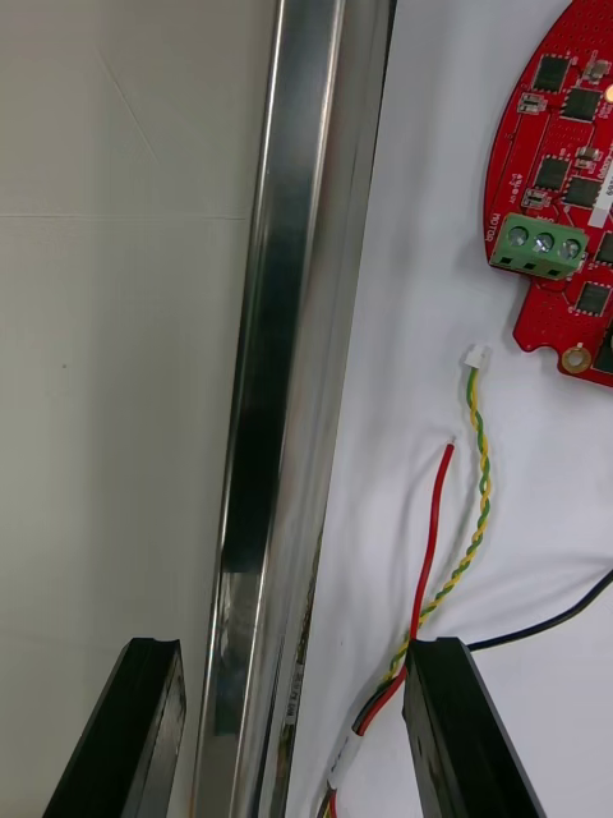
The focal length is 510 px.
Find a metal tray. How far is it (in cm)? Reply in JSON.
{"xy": [273, 385], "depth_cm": 9.6}
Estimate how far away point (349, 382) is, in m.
0.125
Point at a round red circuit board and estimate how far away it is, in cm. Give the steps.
Pixel: (562, 155)
Opposite edges: (547, 32), (547, 348)
Span in pixels = 348 - 32 = 316 px
Physical span ≈ 6.3 cm
Depth = focal length · physical span / span in pixels = 510 · 6.3 / 316 = 10.2 cm
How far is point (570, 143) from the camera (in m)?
0.103
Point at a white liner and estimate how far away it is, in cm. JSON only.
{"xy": [409, 321], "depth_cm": 11.9}
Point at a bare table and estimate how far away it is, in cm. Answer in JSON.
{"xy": [115, 385], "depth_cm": 13.4}
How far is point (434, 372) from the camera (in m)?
0.122
